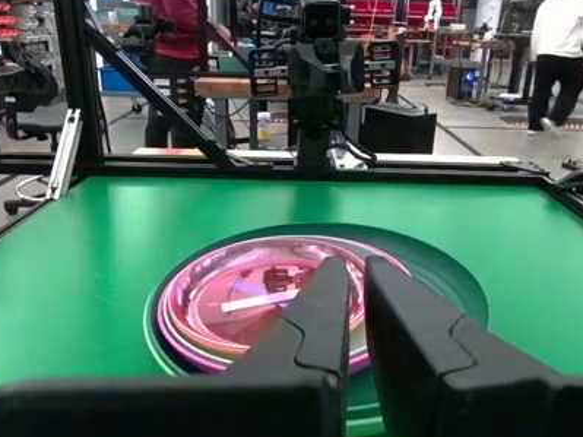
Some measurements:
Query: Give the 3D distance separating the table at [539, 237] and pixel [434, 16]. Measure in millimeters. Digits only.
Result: 5310
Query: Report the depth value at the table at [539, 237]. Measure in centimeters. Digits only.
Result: 58.1
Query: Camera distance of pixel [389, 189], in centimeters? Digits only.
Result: 73.0
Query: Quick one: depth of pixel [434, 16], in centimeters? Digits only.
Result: 519.8
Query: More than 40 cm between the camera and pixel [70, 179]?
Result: yes
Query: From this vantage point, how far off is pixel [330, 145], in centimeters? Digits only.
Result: 75.8
